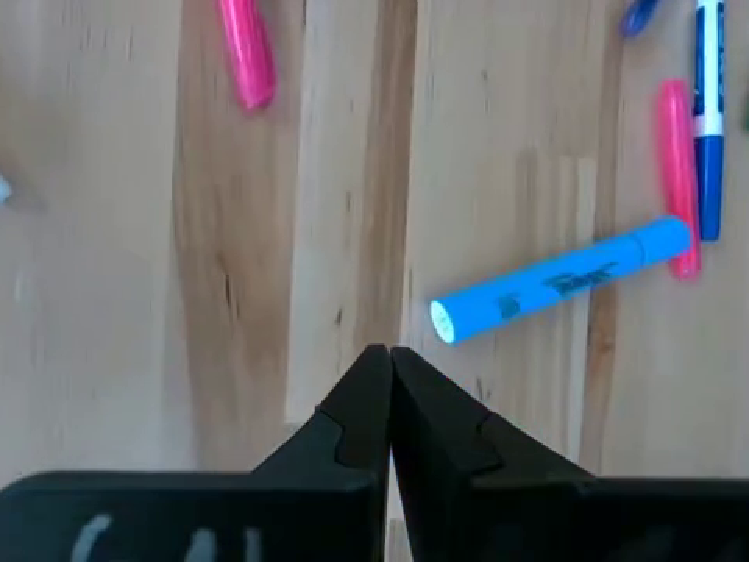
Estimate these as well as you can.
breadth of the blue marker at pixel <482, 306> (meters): 0.02
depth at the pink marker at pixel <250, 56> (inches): 7
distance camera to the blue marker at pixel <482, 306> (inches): 8
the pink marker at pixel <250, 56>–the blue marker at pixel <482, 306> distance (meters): 0.12
